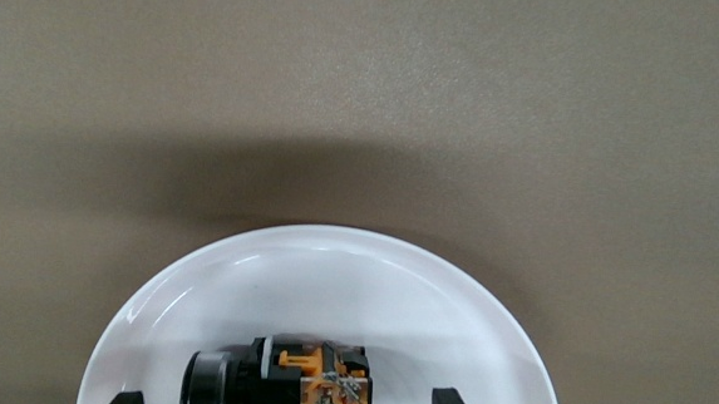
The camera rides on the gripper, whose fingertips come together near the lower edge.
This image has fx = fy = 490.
### In the wrist camera image, what side-to-side and up-down translation aligns the tool tip with the white plate at (418, 296)? In centimeters, please. Return JSON. Count right and up as positive.
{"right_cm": 4.8, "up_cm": 2.9}

### How far in front of the tool tip does the white plate at (418, 296) sit along the approach axis, ignoring sideways offset? In centimeters, please. Return JSON.
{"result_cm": 2.3}

